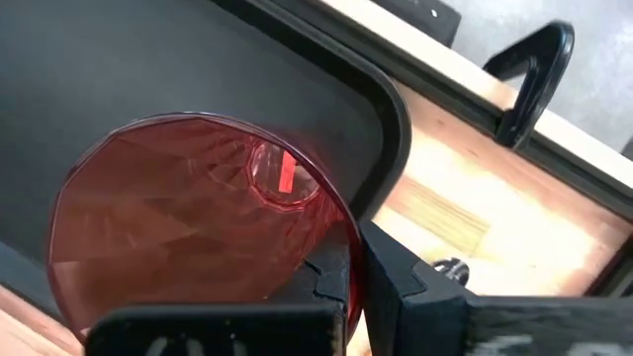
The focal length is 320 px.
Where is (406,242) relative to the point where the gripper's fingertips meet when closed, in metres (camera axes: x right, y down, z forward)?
(0.066, 0.039, 0.181)

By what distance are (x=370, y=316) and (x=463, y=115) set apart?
222 mm

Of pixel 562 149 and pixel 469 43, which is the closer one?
pixel 562 149

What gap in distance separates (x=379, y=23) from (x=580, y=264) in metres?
0.270

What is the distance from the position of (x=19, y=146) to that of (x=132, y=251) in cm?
29.8

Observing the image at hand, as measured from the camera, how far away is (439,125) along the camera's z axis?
277mm

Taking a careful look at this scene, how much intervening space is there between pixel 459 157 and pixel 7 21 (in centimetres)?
43.8

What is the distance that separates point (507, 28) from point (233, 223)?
4.092 ft

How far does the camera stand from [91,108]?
304 mm

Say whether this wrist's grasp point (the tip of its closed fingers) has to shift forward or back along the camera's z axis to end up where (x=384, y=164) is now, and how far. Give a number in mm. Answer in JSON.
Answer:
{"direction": "forward", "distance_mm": 167}

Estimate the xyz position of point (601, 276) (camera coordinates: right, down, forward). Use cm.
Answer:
(24.3, 8.5, 27.7)

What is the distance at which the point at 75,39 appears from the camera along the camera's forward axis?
29.8 centimetres

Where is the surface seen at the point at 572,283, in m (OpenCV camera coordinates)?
(0.220, 0.092, 0.280)

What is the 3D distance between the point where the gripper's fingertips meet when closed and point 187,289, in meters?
0.075

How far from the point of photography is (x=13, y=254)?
1.070 feet

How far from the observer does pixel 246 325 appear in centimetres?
3.5

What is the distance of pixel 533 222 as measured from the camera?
278 mm

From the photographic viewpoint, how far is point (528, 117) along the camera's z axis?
9.17 inches

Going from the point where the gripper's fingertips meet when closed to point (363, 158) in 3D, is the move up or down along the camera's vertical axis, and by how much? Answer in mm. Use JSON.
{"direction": "up", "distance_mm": 37}

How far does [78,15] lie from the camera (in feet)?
0.970

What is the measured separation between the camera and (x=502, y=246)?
28.2 cm

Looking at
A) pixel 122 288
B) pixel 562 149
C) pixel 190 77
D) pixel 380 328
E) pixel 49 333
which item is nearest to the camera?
pixel 380 328

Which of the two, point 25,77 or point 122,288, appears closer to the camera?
point 122,288

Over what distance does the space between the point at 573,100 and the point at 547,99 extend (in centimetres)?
112.0

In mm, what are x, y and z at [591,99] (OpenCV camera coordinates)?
(908, -269, 1072)

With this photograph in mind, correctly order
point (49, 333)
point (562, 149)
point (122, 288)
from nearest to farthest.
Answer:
point (122, 288), point (562, 149), point (49, 333)

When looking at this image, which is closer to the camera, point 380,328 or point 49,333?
point 380,328
